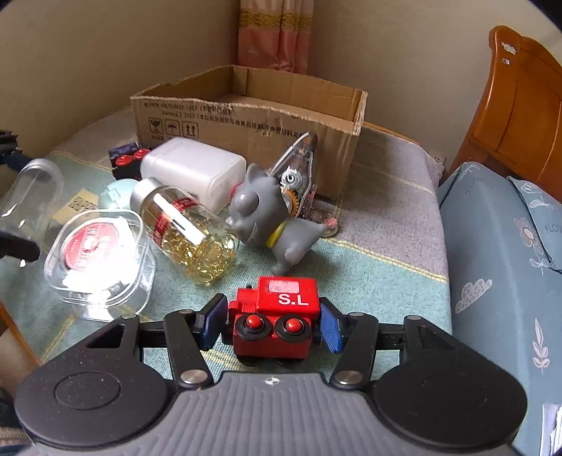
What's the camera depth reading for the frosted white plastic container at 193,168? 20.8 centimetres
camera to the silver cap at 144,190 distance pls 18.4 centimetres
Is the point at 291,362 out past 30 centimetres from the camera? no
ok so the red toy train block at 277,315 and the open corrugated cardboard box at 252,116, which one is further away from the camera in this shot the open corrugated cardboard box
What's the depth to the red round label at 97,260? 13.7 centimetres
